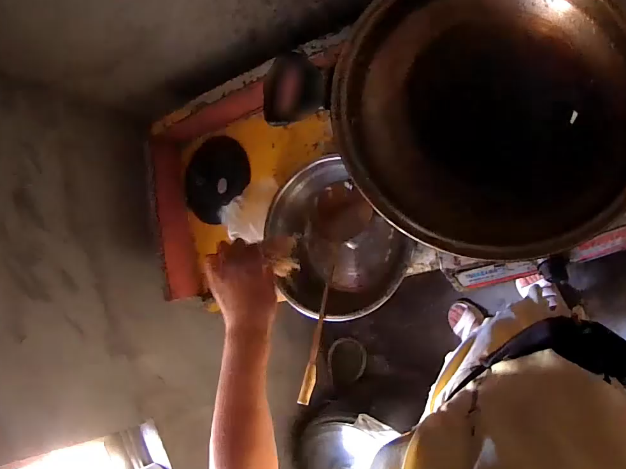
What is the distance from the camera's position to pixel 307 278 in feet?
2.265

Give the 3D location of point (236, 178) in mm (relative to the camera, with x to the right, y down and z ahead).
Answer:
(-154, -107, 766)

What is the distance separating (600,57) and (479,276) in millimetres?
334

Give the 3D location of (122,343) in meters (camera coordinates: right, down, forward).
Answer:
(-0.451, 0.257, 0.809)

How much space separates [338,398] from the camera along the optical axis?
1455mm

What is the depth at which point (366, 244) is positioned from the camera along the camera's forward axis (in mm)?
698

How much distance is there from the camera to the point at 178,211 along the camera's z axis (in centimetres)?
79.3

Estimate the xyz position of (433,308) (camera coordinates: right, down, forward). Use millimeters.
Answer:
(436, 283, 1392)

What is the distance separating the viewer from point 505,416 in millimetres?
288

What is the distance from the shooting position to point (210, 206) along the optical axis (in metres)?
0.805

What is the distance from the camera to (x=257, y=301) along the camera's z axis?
1.563ft

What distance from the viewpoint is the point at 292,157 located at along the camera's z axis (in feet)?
2.404

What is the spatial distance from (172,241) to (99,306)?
0.787 ft

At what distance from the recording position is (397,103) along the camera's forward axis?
437 millimetres

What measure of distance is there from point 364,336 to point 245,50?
3.698 feet
